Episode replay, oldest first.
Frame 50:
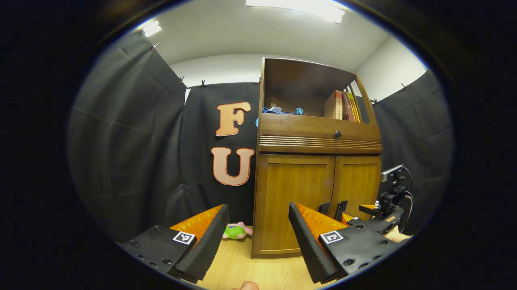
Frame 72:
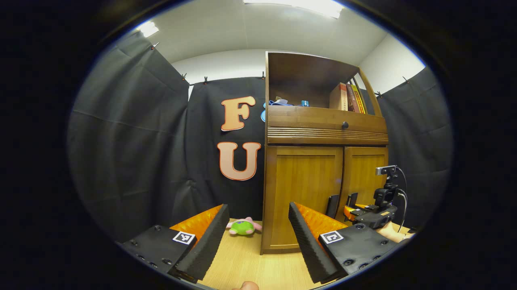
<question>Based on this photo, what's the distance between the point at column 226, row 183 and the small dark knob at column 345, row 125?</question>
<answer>86.3 centimeters</answer>
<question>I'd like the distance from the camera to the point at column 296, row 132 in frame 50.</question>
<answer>42.1 centimeters</answer>
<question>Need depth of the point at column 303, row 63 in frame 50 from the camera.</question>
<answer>56.2 centimeters</answer>
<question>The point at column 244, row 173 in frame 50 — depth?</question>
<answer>87.5 centimeters</answer>
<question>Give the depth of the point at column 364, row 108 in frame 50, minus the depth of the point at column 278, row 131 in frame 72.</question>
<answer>48.1 centimeters</answer>
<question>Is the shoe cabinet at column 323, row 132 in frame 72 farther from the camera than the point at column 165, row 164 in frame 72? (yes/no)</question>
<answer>no</answer>
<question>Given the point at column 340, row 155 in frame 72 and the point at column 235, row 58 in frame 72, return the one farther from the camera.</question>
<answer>the point at column 235, row 58 in frame 72</answer>
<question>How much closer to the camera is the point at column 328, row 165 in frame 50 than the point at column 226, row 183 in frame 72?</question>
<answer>50.9 centimeters</answer>
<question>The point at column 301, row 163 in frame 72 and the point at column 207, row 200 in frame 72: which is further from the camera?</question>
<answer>the point at column 207, row 200 in frame 72</answer>
